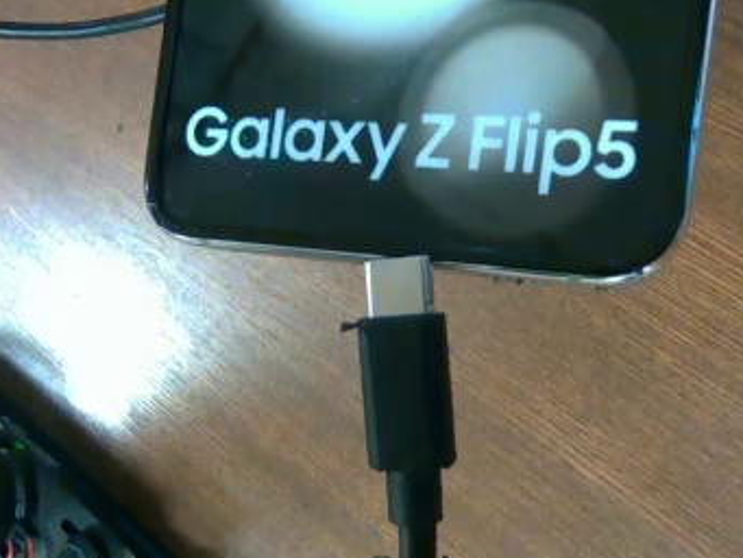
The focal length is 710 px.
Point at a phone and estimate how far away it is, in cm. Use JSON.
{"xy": [430, 99], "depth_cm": 8.9}
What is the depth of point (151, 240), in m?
0.380
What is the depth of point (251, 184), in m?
0.094
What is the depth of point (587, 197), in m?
0.085
